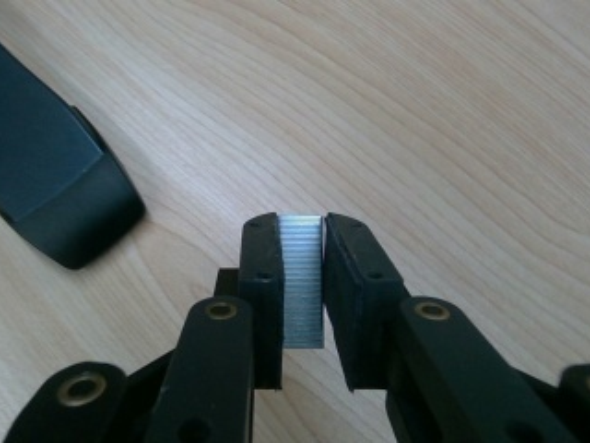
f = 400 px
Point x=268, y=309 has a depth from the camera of 8 cm.
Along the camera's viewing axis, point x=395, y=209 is 17 cm out.
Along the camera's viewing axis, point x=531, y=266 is 17 cm out.
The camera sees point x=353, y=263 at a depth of 8 cm.
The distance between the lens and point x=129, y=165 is 17 cm.
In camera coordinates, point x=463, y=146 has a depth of 19 cm.
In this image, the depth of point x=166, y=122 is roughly 18 cm.
